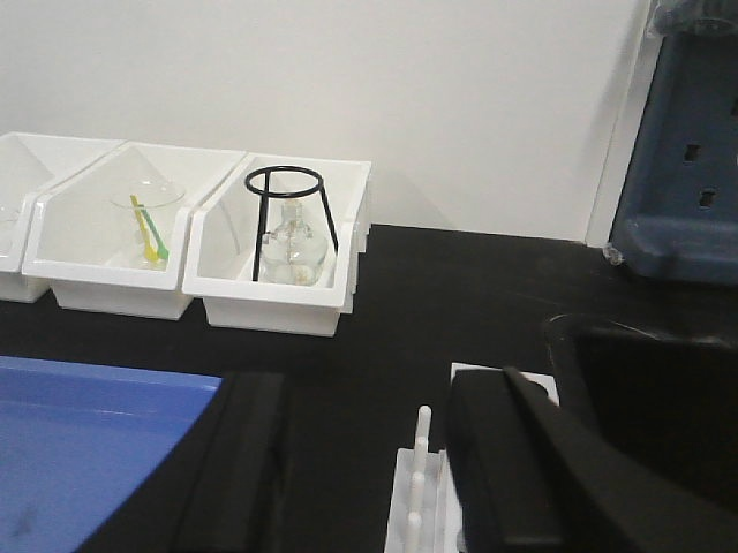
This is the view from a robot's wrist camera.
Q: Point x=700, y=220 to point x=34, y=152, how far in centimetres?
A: approx. 85.1 centimeters
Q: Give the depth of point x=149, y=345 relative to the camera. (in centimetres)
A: approx. 55.2 centimeters
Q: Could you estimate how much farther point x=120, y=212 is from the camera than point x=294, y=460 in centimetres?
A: approx. 15.6 centimeters
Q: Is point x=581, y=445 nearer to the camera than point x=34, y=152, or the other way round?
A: point x=581, y=445
